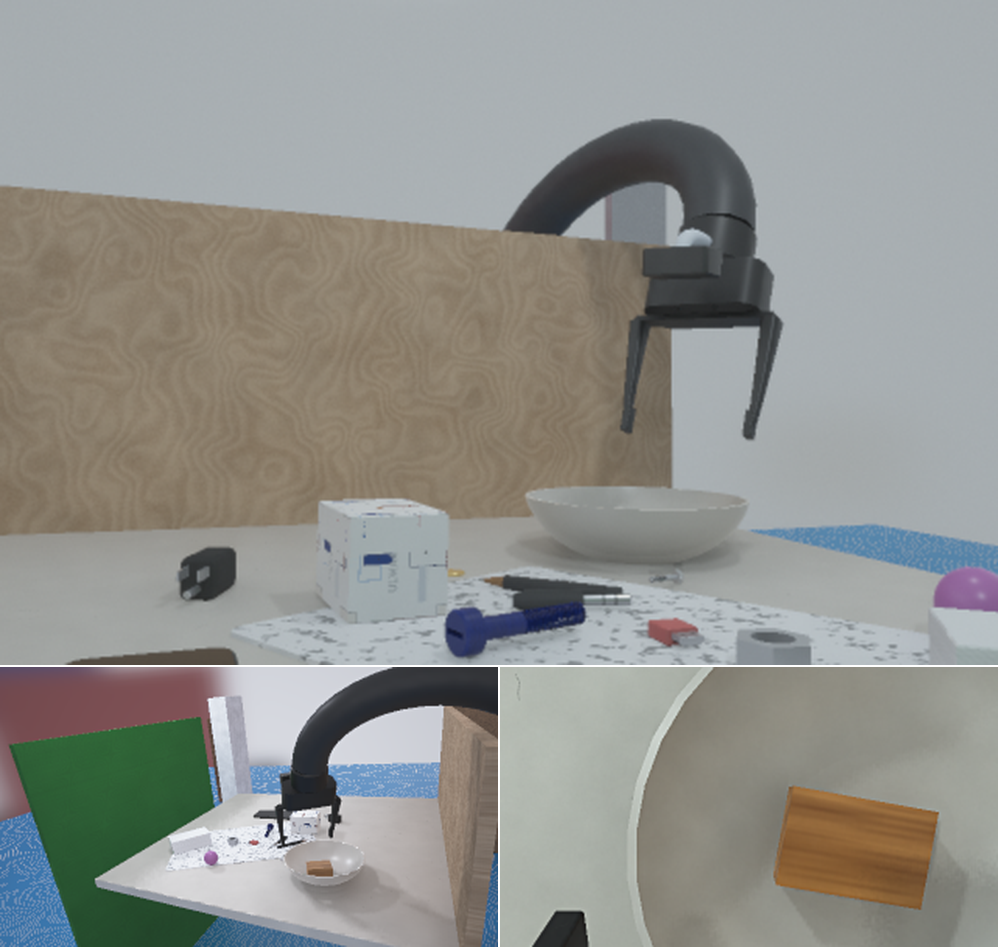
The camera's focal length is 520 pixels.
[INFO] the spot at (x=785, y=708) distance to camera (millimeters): 212
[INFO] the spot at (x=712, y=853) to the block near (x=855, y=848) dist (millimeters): 58
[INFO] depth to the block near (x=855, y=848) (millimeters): 199
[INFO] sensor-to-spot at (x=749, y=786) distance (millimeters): 219
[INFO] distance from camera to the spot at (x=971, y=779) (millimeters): 222
